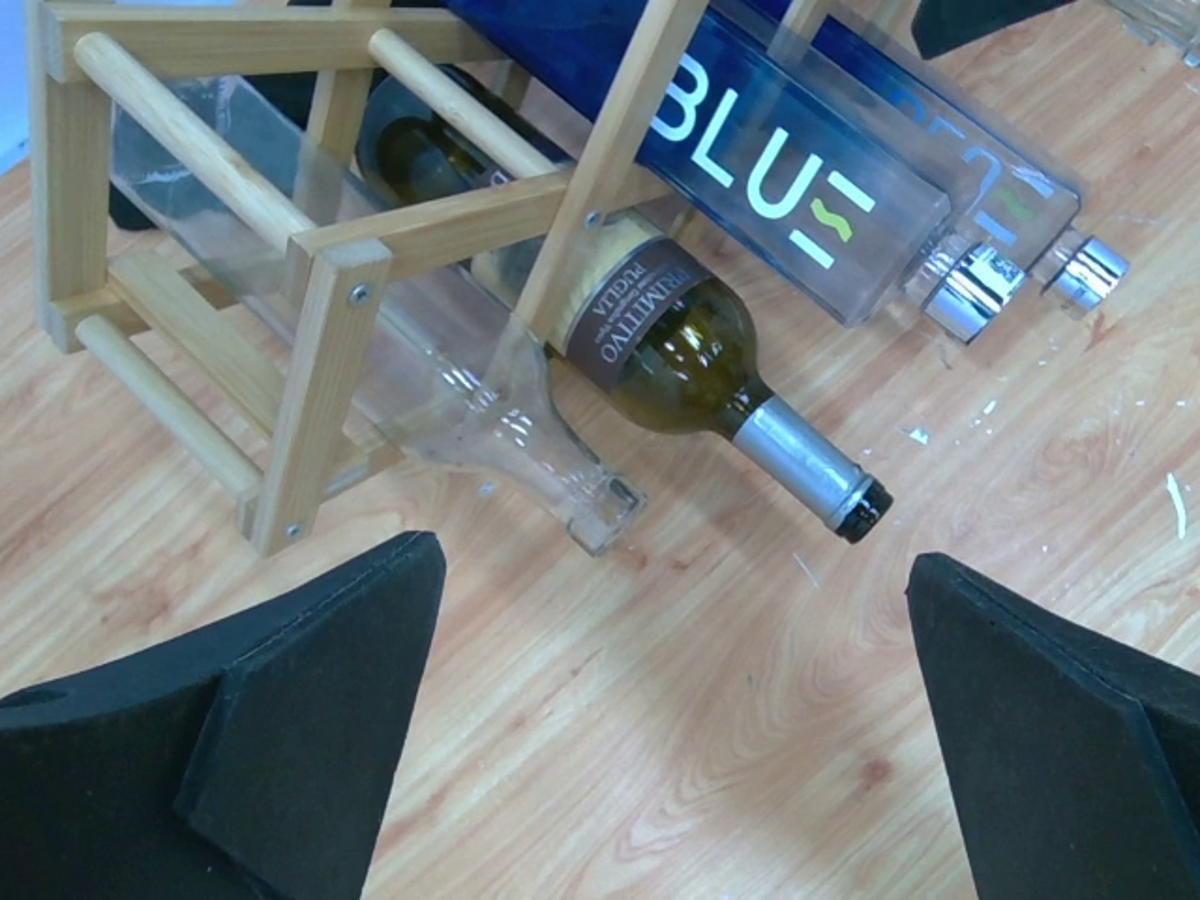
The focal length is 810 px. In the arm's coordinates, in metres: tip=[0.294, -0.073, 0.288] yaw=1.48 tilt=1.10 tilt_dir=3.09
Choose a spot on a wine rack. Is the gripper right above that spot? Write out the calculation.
Wine rack: at (107, 47)
Where the gripper would land: (717, 616)
Offset right in the picture: about -0.164 m
Offset up in the picture: about 0.144 m
Picture right, in the arm's axes = (cos(yaw), sin(yaw)) = (cos(1.48), sin(1.48)) = (0.091, 0.996)
Picture up, in the arm's axes = (-sin(yaw), cos(yaw)) = (-0.996, 0.091)
Move = offset right * picture right + offset up * picture up = -0.164 * (0.091, 0.996) + 0.144 * (-0.996, 0.091) = (-0.158, -0.150) m
Target = tip + move = (0.294, -0.073) + (-0.158, -0.150) = (0.136, -0.223) m
Distance to move = sqrt((-0.158)^2 + (-0.150)^2) = 0.218 m
Lined up (within 0.02 m)? 0.218 >= 0.02, so no
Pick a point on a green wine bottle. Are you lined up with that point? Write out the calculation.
Green wine bottle: at (653, 332)
Where the gripper would land: (717, 616)
Offset right in the picture: about -0.023 m
Offset up in the picture: about 0.109 m
Picture right, in the arm's axes = (cos(yaw), sin(yaw)) = (cos(1.48), sin(1.48)) = (0.091, 0.996)
Picture up, in the arm's axes = (-sin(yaw), cos(yaw)) = (-0.996, 0.091)
Move = offset right * picture right + offset up * picture up = -0.023 * (0.091, 0.996) + 0.109 * (-0.996, 0.091) = (-0.111, -0.013) m
Target = tip + move = (0.294, -0.073) + (-0.111, -0.013) = (0.183, -0.086) m
Distance to move = sqrt((-0.111)^2 + (-0.013)^2) = 0.112 m
Lined up (within 0.02 m)? 0.112 >= 0.02, so no
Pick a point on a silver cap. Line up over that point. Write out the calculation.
Silver cap: at (985, 280)
Where the gripper would land: (717, 616)
Offset right in the picture: about 0.097 m
Offset up in the picture: about 0.110 m
Picture right, in the arm's axes = (cos(yaw), sin(yaw)) = (cos(1.48), sin(1.48)) = (0.091, 0.996)
Picture up, in the arm's axes = (-sin(yaw), cos(yaw)) = (-0.996, 0.091)
Move = offset right * picture right + offset up * picture up = 0.097 * (0.091, 0.996) + 0.110 * (-0.996, 0.091) = (-0.101, 0.107) m
Target = tip + move = (0.294, -0.073) + (-0.101, 0.107) = (0.193, 0.034) m
Distance to move = sqrt((-0.101)^2 + 0.107^2) = 0.147 m
Lined up to begin with (within 0.02 m)? 0.147 >= 0.02, so no
